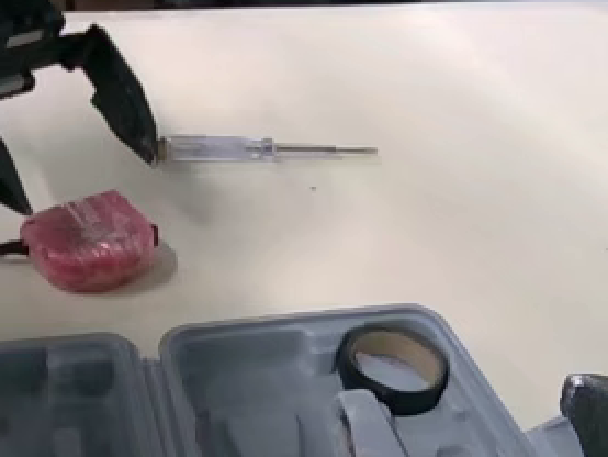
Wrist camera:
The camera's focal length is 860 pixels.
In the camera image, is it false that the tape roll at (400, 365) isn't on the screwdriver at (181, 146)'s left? No.
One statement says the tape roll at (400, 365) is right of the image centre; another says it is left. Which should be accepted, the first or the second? The first.
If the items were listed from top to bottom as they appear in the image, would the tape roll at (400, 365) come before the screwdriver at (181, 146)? No.
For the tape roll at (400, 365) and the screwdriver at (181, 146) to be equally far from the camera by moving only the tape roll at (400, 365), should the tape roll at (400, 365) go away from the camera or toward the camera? Away from the camera.
